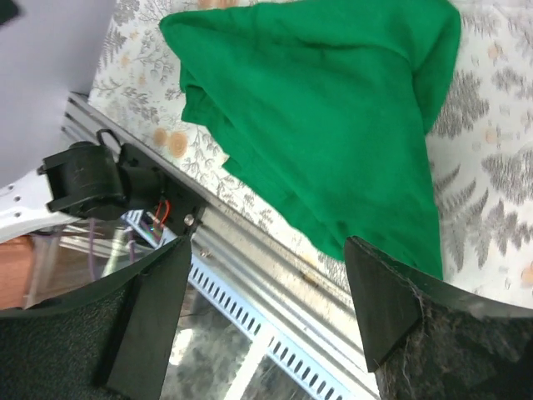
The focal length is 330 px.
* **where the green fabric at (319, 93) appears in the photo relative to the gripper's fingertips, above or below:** above
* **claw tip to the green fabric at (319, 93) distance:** 20.8 centimetres
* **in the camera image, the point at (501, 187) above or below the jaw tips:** above
